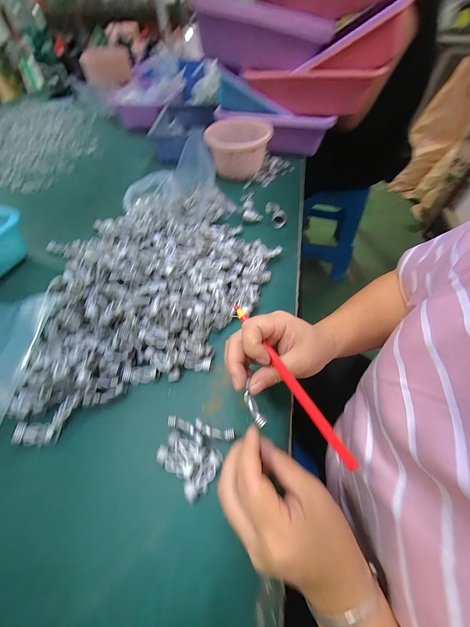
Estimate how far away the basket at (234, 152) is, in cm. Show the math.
Endpoints: (204, 135), (272, 135)
Actual size: about 16.6 cm
Size in pixels = 272 - 204 = 68 px
Focal length: about 240 px
Depth = focal length * actual size / size in pixels = 240 * 16.6 / 68 = 58.6 cm
